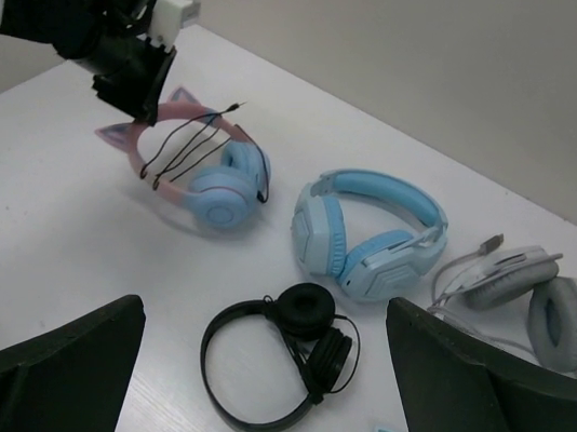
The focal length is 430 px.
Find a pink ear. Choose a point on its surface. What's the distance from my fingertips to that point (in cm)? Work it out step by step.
Where the fingertips would meet: pixel (262, 306), depth ≈ 14.9 cm
Pink ear: pixel (112, 135), depth ≈ 53.7 cm
Ahead = object depth − fingertip depth = 53.7 − 14.9 = 38.8 cm
Right of the fingertips ≈ -20.6 cm
Down from the fingertips ≈ -16.7 cm
Distance = √(ahead² + right² + down²) = √(38.8² + (-20.6)² + (-16.7)²) = 47.0 cm
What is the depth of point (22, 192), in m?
0.584
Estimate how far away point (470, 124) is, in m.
0.664
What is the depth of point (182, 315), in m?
0.509
